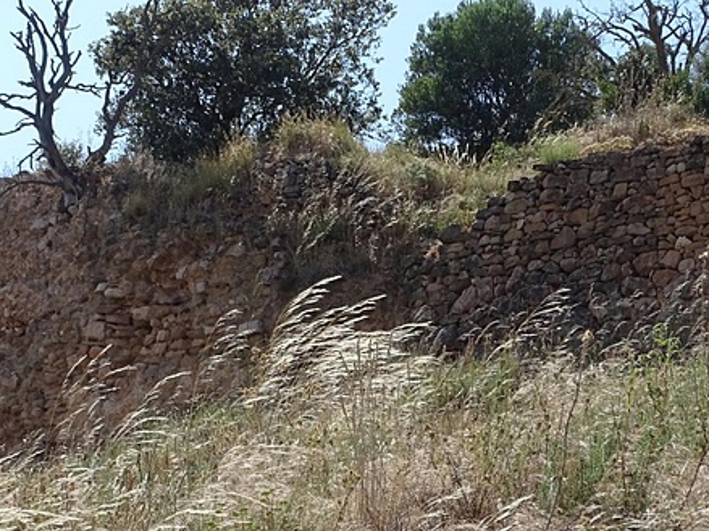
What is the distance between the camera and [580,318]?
10621 millimetres

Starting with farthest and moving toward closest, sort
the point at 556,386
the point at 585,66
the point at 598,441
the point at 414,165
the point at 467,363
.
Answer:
the point at 585,66, the point at 414,165, the point at 467,363, the point at 556,386, the point at 598,441

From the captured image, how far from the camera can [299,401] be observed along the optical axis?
6721 mm

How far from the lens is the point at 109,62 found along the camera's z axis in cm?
1563

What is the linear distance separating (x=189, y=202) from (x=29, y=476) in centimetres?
670

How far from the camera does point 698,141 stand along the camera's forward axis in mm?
11038

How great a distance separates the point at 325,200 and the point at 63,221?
3.15 meters

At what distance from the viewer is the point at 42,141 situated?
46.9 feet

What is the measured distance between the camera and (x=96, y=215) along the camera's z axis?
13.9 meters

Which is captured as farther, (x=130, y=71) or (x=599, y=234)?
(x=130, y=71)

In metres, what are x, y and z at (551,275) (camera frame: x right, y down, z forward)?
(1.65, 0.08, 11.24)

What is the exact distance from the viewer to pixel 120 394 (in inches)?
494

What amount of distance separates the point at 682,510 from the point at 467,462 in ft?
3.55

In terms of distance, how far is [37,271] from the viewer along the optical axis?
14.2 metres

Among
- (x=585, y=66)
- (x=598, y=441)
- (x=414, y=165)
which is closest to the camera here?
(x=598, y=441)

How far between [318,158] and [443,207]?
1.57 meters

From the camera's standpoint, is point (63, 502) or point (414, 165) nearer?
point (63, 502)

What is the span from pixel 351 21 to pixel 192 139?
12.8 ft

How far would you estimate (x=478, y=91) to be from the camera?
17.0 metres

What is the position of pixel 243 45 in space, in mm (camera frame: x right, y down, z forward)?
(-1304, -2569, 15661)

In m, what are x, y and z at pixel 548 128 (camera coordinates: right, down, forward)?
(2.10, -1.49, 14.59)

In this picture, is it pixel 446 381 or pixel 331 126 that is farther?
pixel 331 126

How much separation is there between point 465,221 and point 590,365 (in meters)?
5.19
